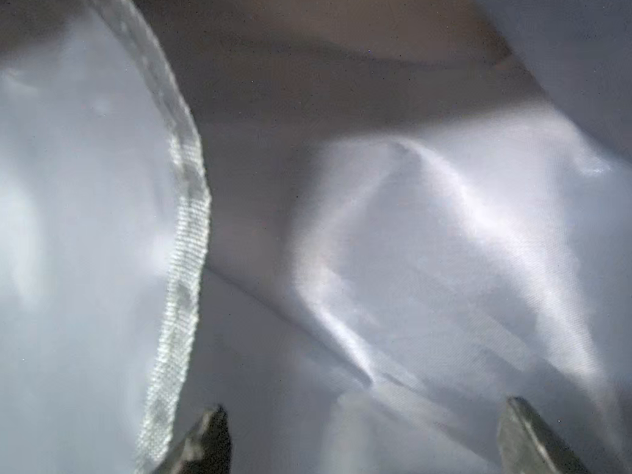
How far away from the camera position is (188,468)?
8.7 centimetres

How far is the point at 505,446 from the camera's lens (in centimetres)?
9.7

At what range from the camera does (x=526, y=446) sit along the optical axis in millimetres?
82

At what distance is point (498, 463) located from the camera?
0.430ft
